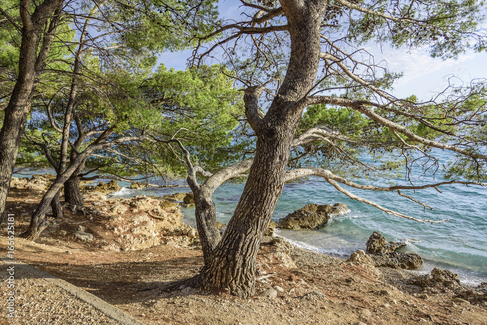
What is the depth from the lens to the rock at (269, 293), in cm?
331.2
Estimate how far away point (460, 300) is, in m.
4.979
